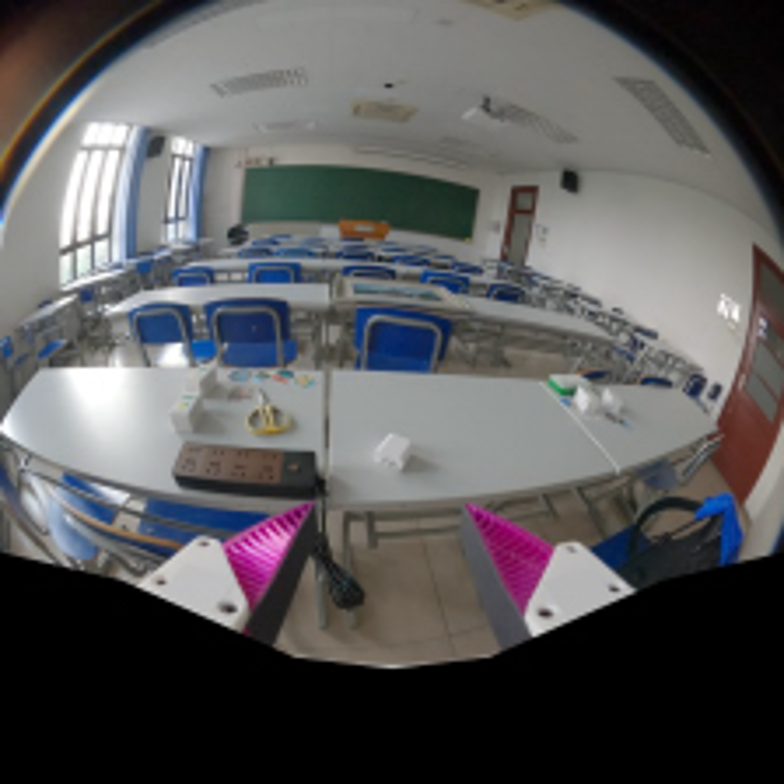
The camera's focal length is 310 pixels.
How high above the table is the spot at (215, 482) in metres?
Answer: Roughly 0.02 metres
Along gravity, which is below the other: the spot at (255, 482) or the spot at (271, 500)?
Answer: The spot at (271, 500)
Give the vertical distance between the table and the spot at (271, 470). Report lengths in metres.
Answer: Roughly 0.03 metres
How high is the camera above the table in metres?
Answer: Roughly 0.36 metres
